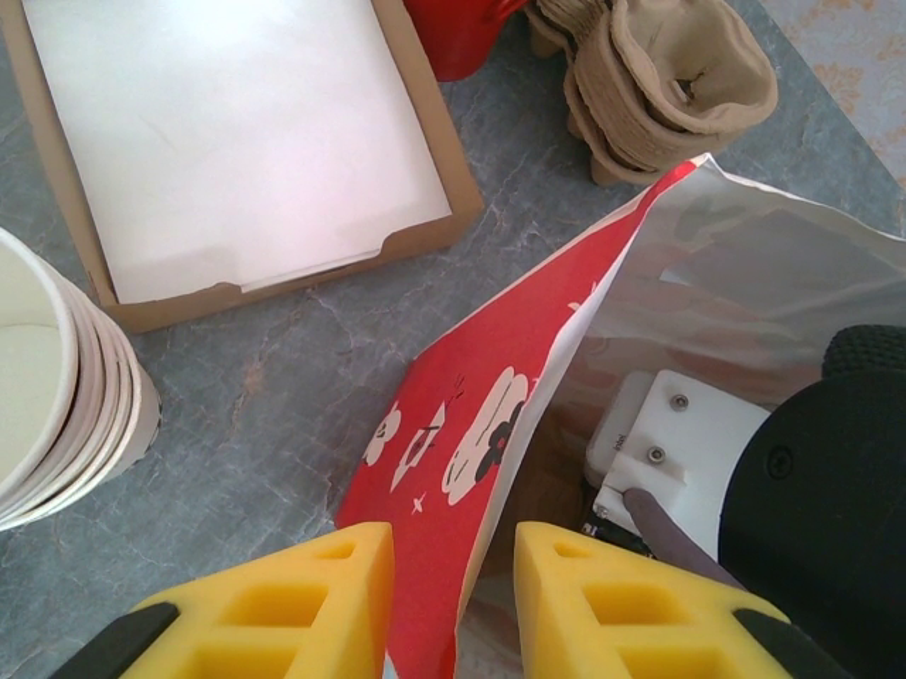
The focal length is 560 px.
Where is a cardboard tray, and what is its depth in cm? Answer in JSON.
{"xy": [432, 171], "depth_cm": 36.1}
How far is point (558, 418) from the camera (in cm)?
31.6
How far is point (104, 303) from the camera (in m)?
0.27
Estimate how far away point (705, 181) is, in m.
0.10
